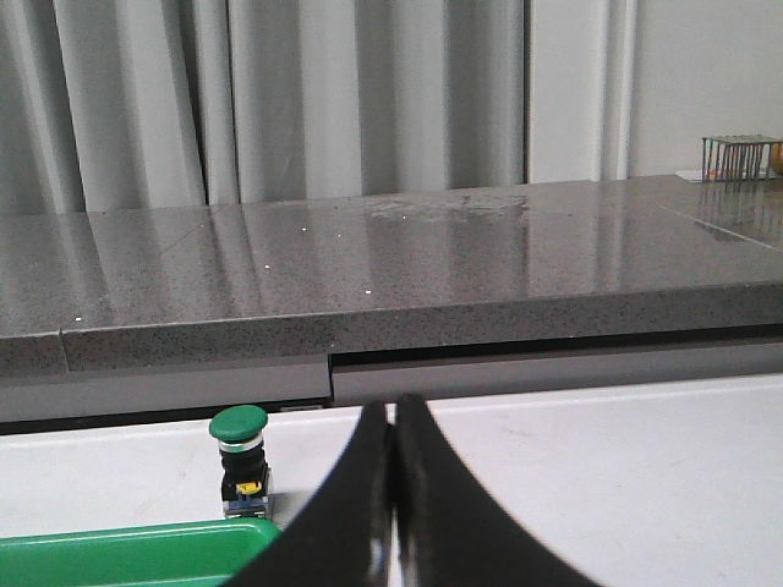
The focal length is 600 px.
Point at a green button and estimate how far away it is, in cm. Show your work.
Pixel: (237, 422)
Endpoints: (211, 423), (266, 423)
Apparent span = 266 - 211 = 55 px
Real span: about 3.7 cm
Distance = focal length * real span / apparent span = 600 * 3.7 / 55 = 40.4 cm
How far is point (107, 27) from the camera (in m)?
1.04
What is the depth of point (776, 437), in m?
0.48
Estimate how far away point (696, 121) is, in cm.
109.0
